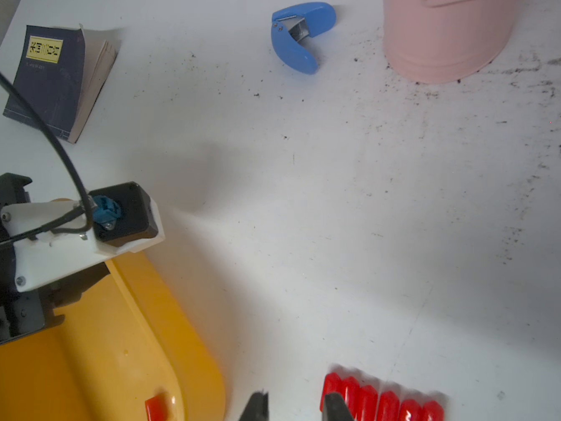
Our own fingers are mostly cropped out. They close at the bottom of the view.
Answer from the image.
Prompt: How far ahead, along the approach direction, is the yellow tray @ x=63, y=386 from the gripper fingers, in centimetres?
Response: 11.8 centimetres.

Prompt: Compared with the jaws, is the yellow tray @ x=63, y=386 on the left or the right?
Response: Left.

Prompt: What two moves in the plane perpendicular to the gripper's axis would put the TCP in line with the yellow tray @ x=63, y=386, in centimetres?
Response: Left 21.3 centimetres, down 13.8 centimetres.

